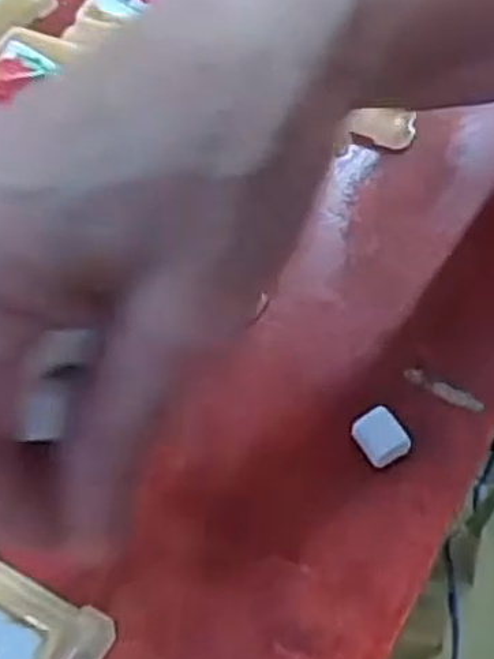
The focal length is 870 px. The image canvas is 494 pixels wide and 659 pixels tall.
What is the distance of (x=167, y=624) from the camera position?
22.8cm

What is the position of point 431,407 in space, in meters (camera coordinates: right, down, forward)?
(0.053, 0.022, 0.248)

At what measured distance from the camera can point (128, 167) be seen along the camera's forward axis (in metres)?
0.149

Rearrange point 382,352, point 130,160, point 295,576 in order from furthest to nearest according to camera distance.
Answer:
point 382,352
point 295,576
point 130,160

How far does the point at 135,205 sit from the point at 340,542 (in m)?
0.124

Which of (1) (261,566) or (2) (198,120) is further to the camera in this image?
(1) (261,566)

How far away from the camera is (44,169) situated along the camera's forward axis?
0.488 ft

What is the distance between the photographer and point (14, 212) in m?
0.147

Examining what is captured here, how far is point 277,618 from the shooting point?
228 millimetres

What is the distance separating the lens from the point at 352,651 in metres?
0.223

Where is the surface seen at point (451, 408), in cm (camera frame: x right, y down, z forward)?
(5.9, 2.3, 24.7)

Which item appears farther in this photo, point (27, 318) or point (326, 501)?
point (326, 501)

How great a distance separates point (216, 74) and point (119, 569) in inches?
5.52

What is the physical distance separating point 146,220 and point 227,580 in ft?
0.384

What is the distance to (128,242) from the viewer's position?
151 millimetres

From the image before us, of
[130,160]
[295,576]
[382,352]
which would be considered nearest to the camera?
[130,160]

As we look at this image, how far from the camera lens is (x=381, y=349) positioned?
257mm

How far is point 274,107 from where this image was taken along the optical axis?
0.504ft

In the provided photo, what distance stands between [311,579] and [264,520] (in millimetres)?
20

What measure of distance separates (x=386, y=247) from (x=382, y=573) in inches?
4.00

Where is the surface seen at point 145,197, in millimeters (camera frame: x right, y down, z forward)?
(-17, -23, 150)

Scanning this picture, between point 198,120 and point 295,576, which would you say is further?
point 295,576
